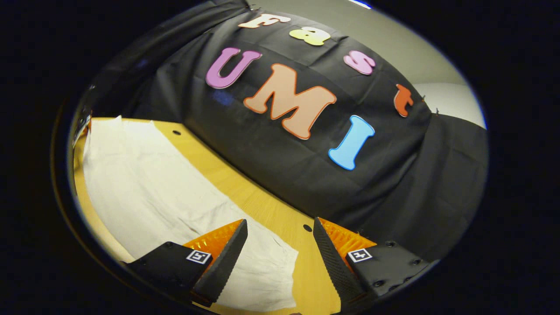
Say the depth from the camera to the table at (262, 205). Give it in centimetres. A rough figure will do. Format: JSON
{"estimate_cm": 56}

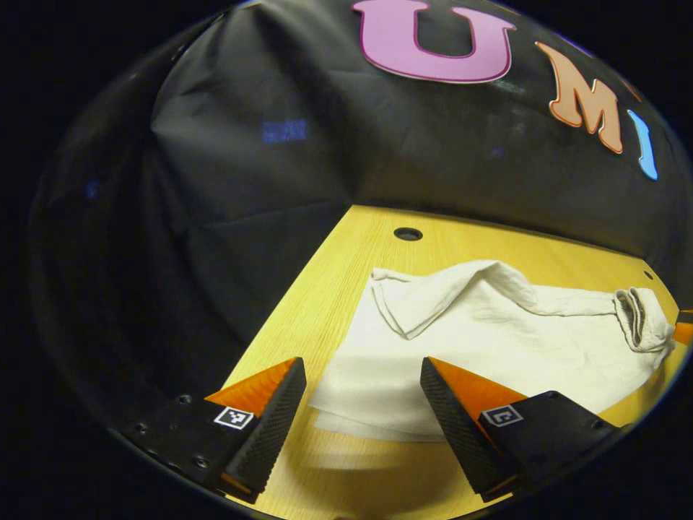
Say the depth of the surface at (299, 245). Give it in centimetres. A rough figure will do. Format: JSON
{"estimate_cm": 52}

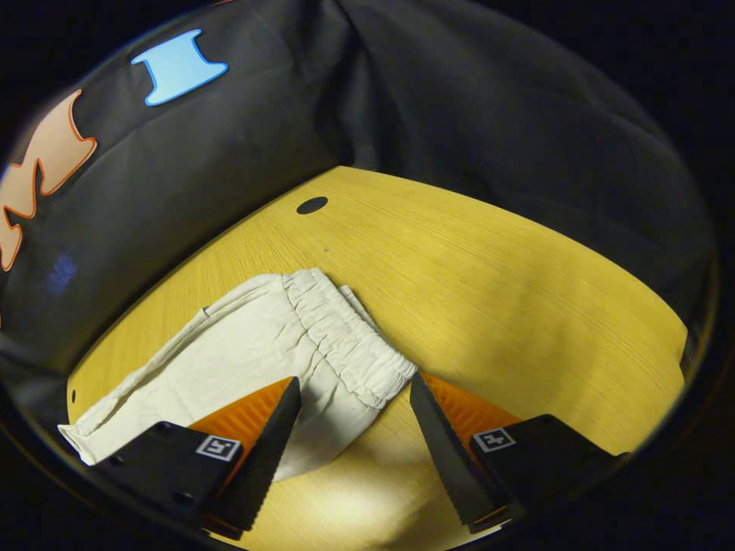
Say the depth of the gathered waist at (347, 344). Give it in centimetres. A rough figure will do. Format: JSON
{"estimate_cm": 17}

